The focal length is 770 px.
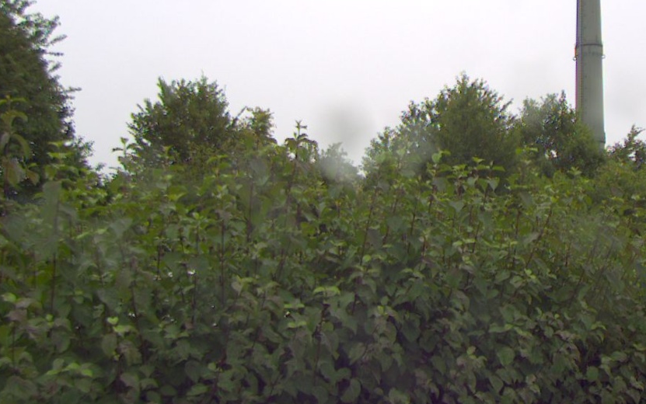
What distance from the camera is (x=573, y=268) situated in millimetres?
3064

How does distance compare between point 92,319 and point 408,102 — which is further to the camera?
point 408,102

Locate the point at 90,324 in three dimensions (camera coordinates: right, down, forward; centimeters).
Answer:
(-81, 41, 272)

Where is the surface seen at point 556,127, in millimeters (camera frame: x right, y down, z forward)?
(13147, -4047, 42485)

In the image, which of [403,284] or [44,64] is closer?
[403,284]

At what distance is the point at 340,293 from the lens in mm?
2585

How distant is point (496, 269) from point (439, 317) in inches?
20.2

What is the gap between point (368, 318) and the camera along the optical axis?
2.70 metres

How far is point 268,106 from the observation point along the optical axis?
33.8 meters

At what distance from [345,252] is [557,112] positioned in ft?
139

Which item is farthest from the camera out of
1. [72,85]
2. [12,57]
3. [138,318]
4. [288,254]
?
[72,85]

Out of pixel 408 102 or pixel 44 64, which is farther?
pixel 408 102

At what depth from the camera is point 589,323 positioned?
3.21 m

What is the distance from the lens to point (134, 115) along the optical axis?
32980 mm

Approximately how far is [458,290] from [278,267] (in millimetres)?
709

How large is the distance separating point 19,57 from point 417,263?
1008 inches

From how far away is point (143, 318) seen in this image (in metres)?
2.78

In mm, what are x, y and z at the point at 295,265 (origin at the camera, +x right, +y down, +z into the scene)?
(-99, 233, 2919)

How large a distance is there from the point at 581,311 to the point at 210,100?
102 ft

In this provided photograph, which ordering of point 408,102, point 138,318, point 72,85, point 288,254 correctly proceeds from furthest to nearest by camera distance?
point 408,102, point 72,85, point 288,254, point 138,318

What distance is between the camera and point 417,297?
2.93 meters

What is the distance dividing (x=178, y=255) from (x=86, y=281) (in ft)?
1.37

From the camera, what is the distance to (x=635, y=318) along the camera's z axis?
299cm
